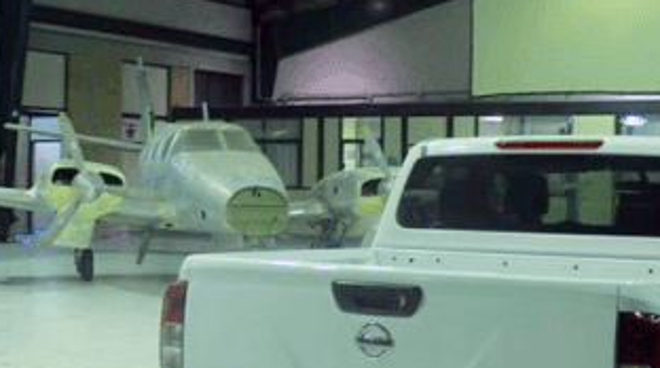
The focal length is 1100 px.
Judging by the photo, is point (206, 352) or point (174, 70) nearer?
point (206, 352)

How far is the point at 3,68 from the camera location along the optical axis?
21438mm

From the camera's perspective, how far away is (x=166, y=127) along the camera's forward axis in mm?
15328

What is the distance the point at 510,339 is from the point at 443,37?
27.1 m

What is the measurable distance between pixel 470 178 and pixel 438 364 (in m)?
1.79

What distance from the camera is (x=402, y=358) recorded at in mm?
3179

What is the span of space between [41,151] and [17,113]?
370 centimetres

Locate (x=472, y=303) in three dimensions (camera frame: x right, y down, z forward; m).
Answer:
(0.39, 0.33, 3.11)

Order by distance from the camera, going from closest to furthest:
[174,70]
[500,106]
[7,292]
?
[7,292]
[500,106]
[174,70]

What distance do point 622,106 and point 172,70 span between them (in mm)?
11848

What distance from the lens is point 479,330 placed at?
3.09 m

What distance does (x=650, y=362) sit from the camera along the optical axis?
2932 millimetres

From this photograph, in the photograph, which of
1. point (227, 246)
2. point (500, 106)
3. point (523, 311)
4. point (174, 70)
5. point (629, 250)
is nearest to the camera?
point (523, 311)

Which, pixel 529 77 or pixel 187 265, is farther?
pixel 529 77

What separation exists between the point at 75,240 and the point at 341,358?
1113 centimetres

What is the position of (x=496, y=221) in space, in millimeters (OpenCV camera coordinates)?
(689, 154, 4720)

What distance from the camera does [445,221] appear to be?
4.79m

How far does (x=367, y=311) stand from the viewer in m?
3.25

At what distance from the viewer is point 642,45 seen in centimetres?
2072

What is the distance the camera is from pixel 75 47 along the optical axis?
81.1ft

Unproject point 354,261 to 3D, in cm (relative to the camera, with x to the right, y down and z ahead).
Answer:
(10, 33, 471)

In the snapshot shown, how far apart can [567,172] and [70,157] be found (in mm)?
11158

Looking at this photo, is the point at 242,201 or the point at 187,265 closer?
the point at 187,265
